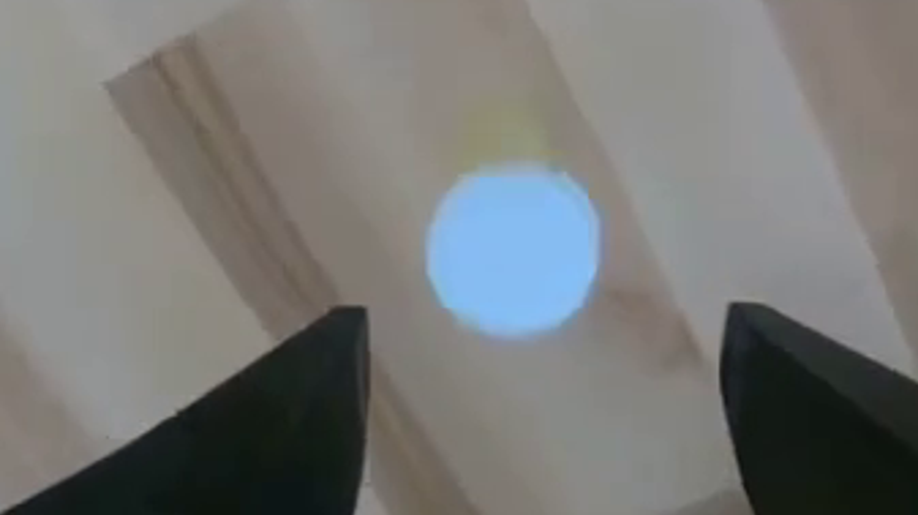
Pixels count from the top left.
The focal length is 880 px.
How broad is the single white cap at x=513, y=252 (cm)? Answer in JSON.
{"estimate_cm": 2.6}
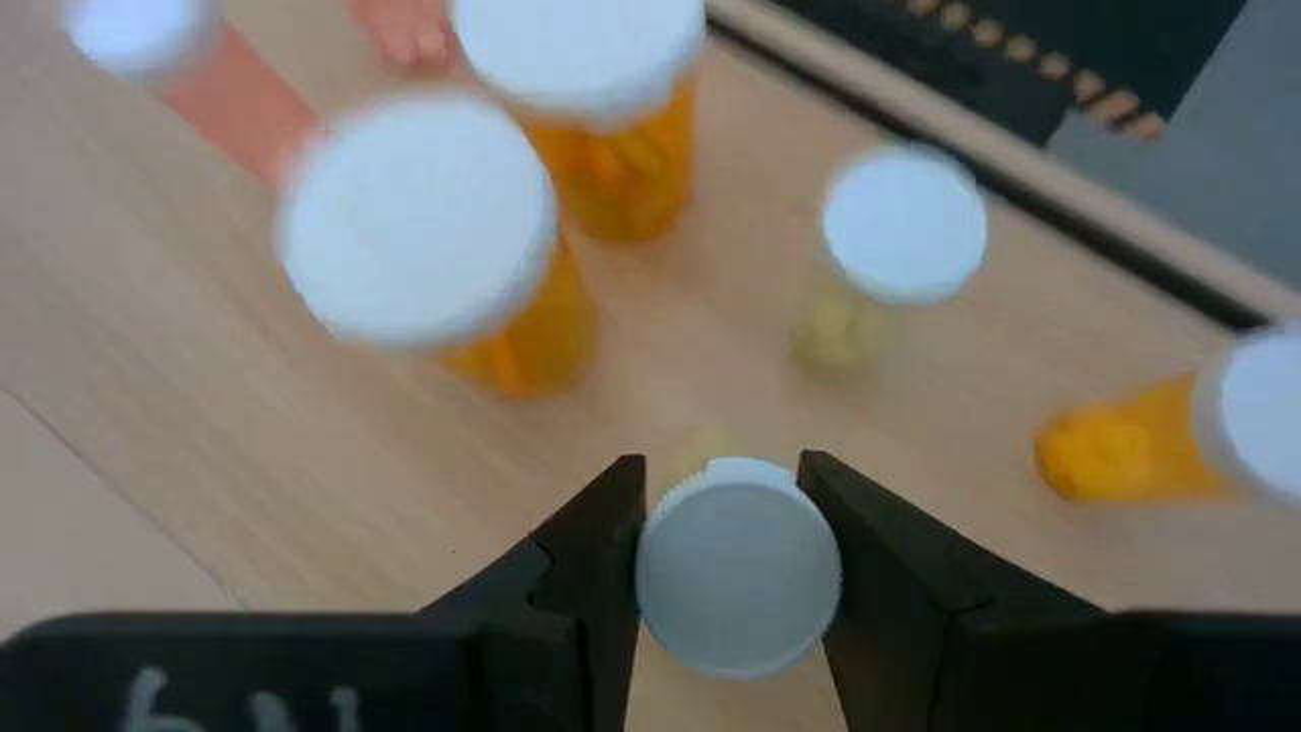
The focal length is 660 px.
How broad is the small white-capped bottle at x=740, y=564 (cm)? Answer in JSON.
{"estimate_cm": 2.7}
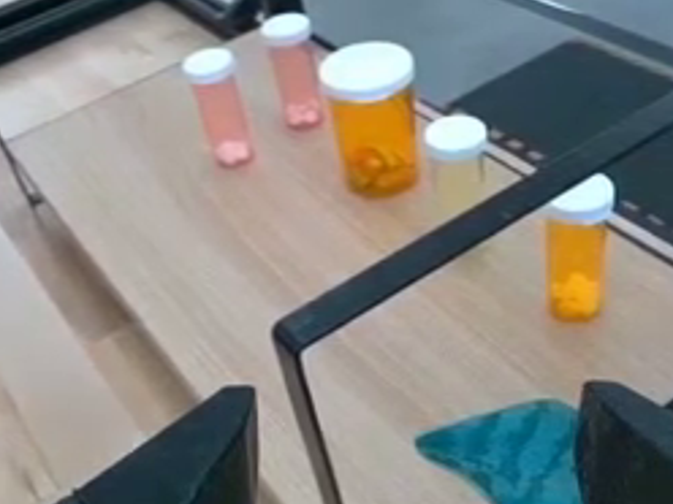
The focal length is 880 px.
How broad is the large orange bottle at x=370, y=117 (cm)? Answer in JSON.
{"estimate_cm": 3.9}
